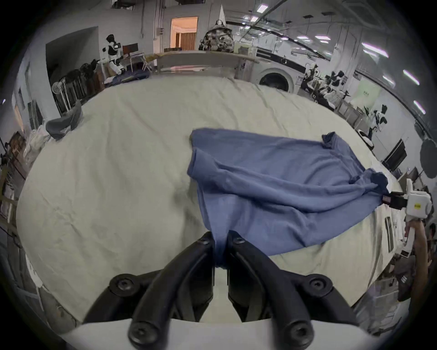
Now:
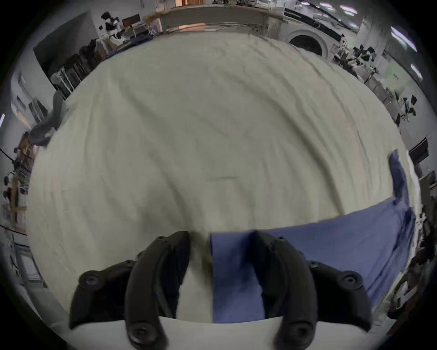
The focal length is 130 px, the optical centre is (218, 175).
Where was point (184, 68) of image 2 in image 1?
[176, 107]
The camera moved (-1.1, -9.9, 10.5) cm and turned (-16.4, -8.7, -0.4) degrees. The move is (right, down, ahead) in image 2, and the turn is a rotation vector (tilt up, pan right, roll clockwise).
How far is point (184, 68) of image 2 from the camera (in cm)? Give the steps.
Match in image 1: (176, 107)
Lens distortion: too large to triangulate
Depth by eye ≈ 19.2 cm
